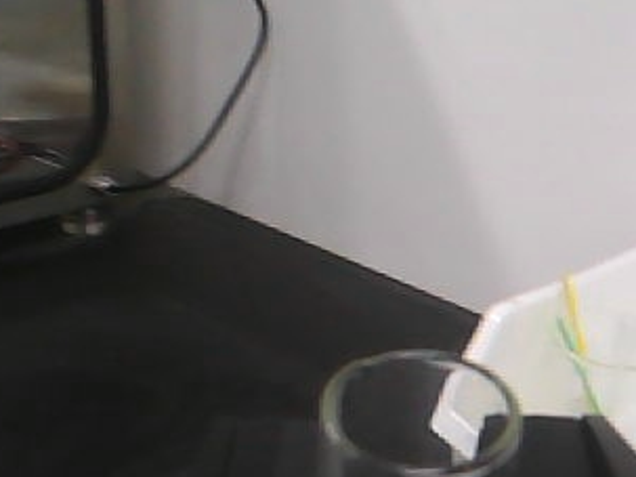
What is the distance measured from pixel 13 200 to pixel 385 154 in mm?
332

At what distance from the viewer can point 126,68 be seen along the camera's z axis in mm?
1037

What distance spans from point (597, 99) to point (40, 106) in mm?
510

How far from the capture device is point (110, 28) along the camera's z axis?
971 millimetres

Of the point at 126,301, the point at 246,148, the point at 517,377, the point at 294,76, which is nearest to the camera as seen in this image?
the point at 517,377

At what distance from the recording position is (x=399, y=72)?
2.891 feet

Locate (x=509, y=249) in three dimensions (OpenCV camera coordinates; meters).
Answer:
(0.153, 0.009, 0.825)

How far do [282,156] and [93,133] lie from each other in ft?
0.58

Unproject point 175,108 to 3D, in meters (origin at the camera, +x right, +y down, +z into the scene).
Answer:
(-0.150, -0.138, 1.114)

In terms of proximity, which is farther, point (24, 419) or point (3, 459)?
point (24, 419)

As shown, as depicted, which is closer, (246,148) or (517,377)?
(517,377)

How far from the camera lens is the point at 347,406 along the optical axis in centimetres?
10.5

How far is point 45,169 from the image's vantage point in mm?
983

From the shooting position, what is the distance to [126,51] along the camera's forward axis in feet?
3.39

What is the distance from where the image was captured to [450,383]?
0.12 meters

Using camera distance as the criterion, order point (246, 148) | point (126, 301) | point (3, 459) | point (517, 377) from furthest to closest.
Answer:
point (246, 148) → point (126, 301) → point (3, 459) → point (517, 377)

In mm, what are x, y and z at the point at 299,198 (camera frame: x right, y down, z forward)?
(-18, -39, 1011)

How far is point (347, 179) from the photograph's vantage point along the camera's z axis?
0.95 m

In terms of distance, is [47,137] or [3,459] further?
[47,137]

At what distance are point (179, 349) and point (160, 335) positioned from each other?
31 millimetres

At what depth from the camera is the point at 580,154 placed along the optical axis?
755 mm

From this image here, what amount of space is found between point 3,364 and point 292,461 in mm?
734

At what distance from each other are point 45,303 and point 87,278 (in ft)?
0.20
